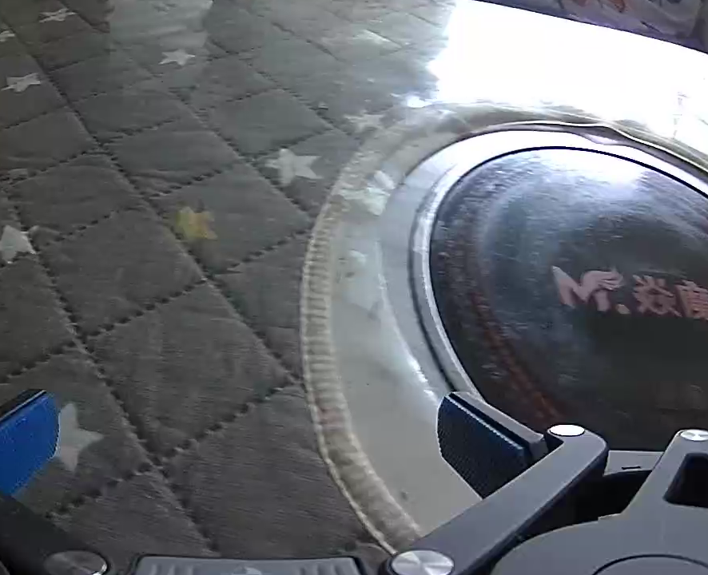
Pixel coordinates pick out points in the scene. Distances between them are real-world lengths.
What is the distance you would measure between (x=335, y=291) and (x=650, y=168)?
0.229 m

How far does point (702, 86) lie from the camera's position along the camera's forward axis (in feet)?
1.428

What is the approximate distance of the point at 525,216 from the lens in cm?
27.7

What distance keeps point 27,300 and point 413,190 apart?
0.178 m

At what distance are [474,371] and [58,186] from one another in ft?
0.653

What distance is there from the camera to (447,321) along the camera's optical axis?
0.741 ft

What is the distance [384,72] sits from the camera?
0.360 m

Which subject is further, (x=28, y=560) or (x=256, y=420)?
(x=256, y=420)

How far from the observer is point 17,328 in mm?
191

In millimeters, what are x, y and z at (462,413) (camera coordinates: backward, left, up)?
(-132, -25, -29)

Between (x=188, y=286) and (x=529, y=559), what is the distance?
0.583 ft

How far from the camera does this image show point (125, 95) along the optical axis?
0.308m

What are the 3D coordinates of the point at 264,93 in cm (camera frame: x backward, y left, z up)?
(-32.3, 4.9, 11.1)

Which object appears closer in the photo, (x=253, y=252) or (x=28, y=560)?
(x=28, y=560)

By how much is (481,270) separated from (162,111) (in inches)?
7.38

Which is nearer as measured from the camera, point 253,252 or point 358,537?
point 358,537

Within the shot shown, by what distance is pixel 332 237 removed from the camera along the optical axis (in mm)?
246

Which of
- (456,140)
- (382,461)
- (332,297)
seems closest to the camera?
(382,461)

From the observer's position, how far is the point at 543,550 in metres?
0.065

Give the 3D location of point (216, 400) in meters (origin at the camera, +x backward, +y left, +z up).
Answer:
(-0.186, 0.043, -0.037)

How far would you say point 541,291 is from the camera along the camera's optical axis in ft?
0.801

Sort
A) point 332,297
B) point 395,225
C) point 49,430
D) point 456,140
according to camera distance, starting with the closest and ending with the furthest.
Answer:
point 49,430 → point 332,297 → point 395,225 → point 456,140

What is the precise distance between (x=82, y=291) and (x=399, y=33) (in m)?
0.310
